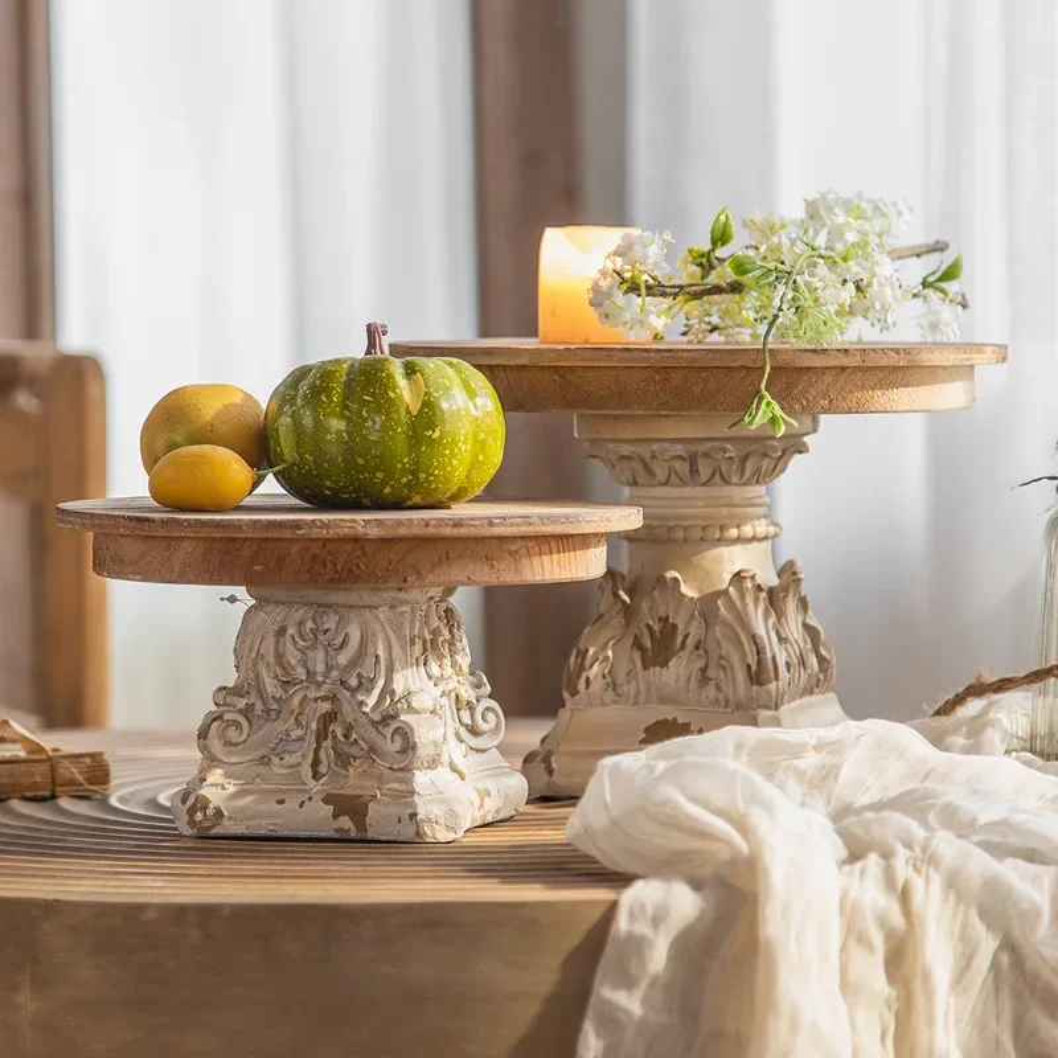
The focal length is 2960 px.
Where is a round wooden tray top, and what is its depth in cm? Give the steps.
Pixel: (718, 376)
Endpoints: (390, 349), (1004, 360)
Span in the image = √((1004 − 390)² + (360 − 349)²) = 614 px
Real span ≈ 32.9 cm
Depth = focal length × real span ÷ span in the image = 2960 × 32.9 ÷ 614 = 158.6 cm
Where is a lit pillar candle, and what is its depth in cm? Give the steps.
Pixel: (573, 283)
Endpoints: (569, 343), (578, 225)
Span in the image = √((578 − 569)² + (343 − 225)²) = 118 px
Real span ≈ 6.7 cm
Depth = focal length × real span ÷ span in the image = 2960 × 6.7 ÷ 118 = 168.1 cm
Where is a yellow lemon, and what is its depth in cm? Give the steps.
Pixel: (204, 423)
Endpoints: (140, 430), (263, 419)
Span in the image = √((263 − 140)² + (430 − 419)²) = 123 px
Real span ≈ 6.3 cm
Depth = focal length × real span ÷ span in the image = 2960 × 6.3 ÷ 123 = 151.6 cm
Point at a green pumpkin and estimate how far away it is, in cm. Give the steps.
Pixel: (384, 430)
Endpoints: (265, 430), (505, 430)
Span in the image = 505 − 265 = 240 px
Real span ≈ 11.9 cm
Depth = focal length × real span ÷ span in the image = 2960 × 11.9 ÷ 240 = 146.8 cm
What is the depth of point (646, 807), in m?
1.397
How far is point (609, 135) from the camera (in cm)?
222.5
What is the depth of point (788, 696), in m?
1.649
